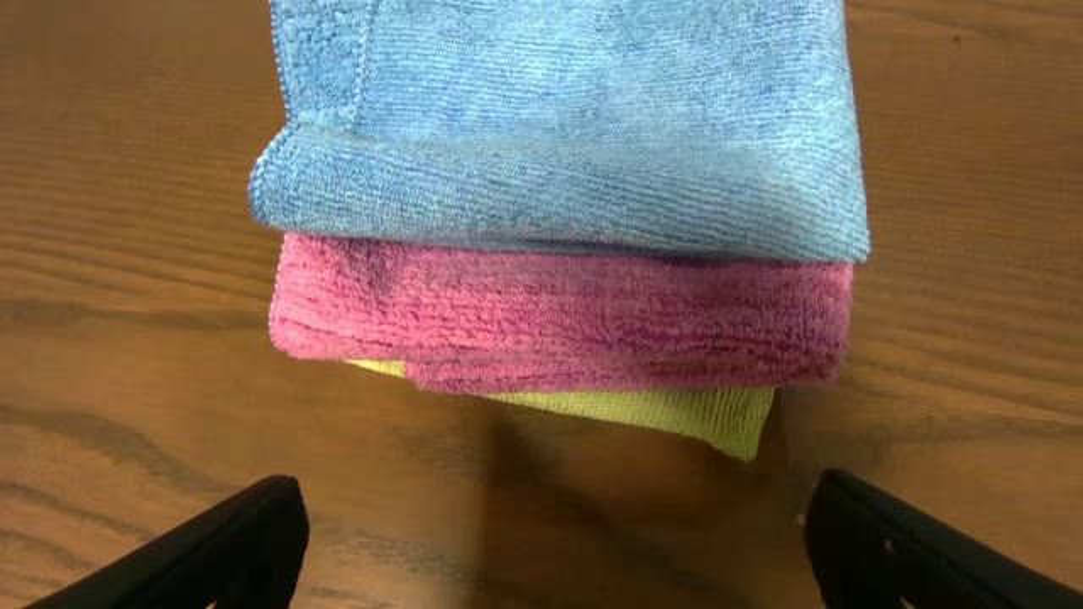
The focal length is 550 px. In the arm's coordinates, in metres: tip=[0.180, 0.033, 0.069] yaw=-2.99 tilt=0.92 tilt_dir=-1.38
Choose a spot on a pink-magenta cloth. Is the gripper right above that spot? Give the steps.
Pink-magenta cloth: pixel (559, 313)
Going straight down, the gripper lands at: (554, 535)
Offset right in the image: about 0.004 m
Offset up in the image: about 0.050 m
Image right, in the arm's axes = (cos(yaw), sin(yaw)) = (cos(-2.99), sin(-2.99)) = (-0.989, -0.151)
Image up, in the arm's axes = (-sin(yaw), cos(yaw)) = (0.151, -0.989)
Move = offset right * image right + offset up * image up = 0.004 * (-0.989, -0.151) + 0.050 * (0.151, -0.989) = (0.004, -0.050) m
Goal = tip + move = (0.180, 0.033) + (0.004, -0.050) = (0.184, -0.017) m
Length of the move = sqrt(0.004^2 + (-0.050)^2) = 0.050 m
Lined up (within 0.02 m)? 0.050 >= 0.02, so no
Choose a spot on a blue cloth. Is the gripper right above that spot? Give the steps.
Blue cloth: pixel (576, 117)
Going straight down, the gripper lands at: (554, 535)
Offset right in the image: about 0.009 m
Offset up in the image: about 0.096 m
Image right, in the arm's axes = (cos(yaw), sin(yaw)) = (cos(-2.99), sin(-2.99)) = (-0.989, -0.151)
Image up, in the arm's axes = (-sin(yaw), cos(yaw)) = (0.151, -0.989)
Move = offset right * image right + offset up * image up = 0.009 * (-0.989, -0.151) + 0.096 * (0.151, -0.989) = (0.006, -0.096) m
Goal = tip + move = (0.180, 0.033) + (0.006, -0.096) = (0.186, -0.063) m
Length of the move = sqrt(0.006^2 + (-0.096)^2) = 0.096 m
Lined up (within 0.02 m)? 0.096 >= 0.02, so no
